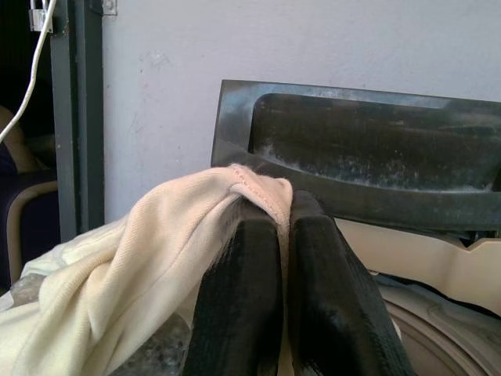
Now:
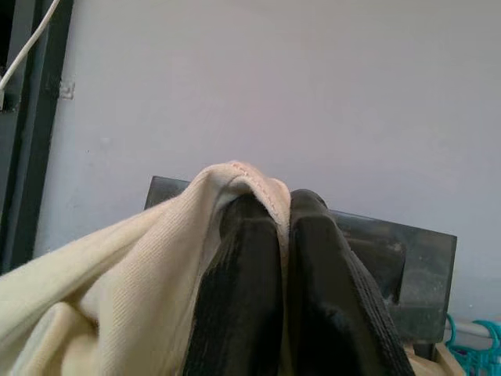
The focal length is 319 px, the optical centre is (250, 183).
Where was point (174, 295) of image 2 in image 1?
moved
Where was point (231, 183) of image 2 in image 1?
moved
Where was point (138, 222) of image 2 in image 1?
on the gripper
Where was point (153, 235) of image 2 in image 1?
moved
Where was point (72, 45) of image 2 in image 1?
out of view
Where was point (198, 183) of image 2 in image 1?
moved
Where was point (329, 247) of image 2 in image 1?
on the gripper
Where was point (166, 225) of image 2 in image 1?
moved
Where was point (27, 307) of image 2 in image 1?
moved
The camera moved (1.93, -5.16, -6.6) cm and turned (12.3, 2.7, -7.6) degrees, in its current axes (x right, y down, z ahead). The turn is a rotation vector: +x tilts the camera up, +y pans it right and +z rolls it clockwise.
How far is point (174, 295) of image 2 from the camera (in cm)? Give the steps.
In image 1: it moved, so can't triangulate
Depth by eye ≈ 7.9 cm
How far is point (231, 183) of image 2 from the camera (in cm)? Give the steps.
In image 1: it moved, so can't triangulate
Depth by eye ≈ 8.7 cm
